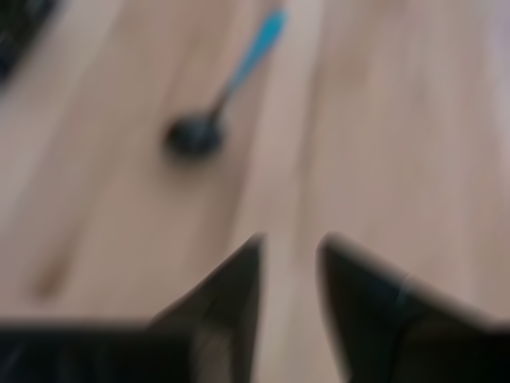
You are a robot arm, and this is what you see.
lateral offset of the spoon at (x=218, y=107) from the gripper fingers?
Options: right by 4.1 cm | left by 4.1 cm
left by 4.1 cm
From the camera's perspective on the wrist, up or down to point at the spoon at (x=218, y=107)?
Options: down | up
up
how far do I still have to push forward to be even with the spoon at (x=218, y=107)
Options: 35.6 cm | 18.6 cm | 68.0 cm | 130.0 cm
18.6 cm
